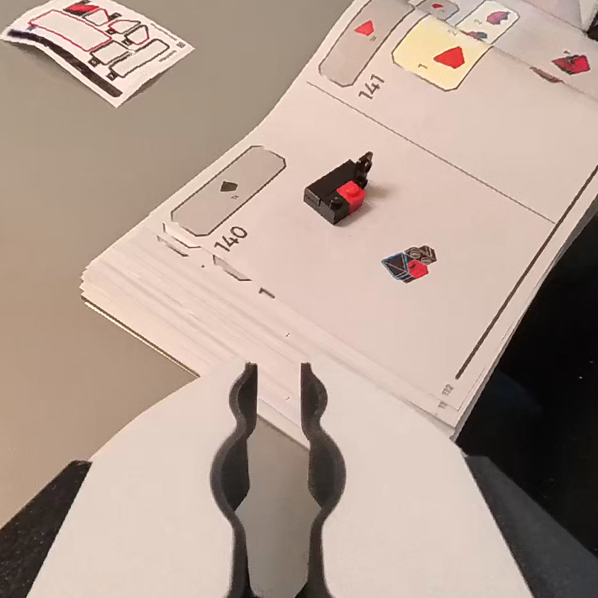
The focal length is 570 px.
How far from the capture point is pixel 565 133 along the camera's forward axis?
9.49 inches

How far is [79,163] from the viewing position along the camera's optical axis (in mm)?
227

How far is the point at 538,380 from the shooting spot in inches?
11.55

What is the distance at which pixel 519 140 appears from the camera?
0.241m

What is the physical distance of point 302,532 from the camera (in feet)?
0.508

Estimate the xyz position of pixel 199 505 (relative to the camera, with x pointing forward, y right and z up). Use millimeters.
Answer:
(81, -15, -31)

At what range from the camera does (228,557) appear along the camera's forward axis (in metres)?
0.072

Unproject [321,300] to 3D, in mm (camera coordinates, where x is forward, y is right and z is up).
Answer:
(203, 8, -3)

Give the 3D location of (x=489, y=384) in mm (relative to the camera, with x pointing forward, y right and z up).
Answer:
(295, 98, -47)

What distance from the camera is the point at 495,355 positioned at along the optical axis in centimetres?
19.8

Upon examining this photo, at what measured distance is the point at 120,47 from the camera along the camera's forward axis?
10.58 inches

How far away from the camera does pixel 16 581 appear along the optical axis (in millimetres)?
68
